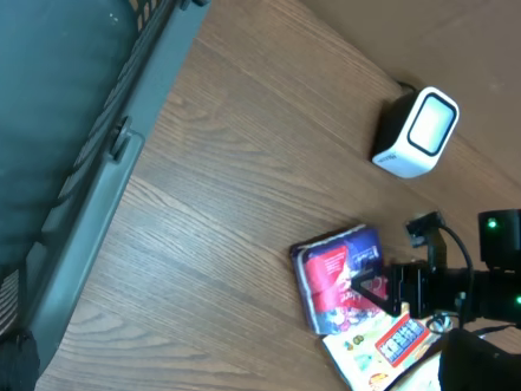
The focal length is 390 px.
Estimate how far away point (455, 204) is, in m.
0.712
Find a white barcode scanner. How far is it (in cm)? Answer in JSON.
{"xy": [421, 118], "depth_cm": 57.5}
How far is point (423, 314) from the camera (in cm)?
46.9
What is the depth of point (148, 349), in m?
0.460
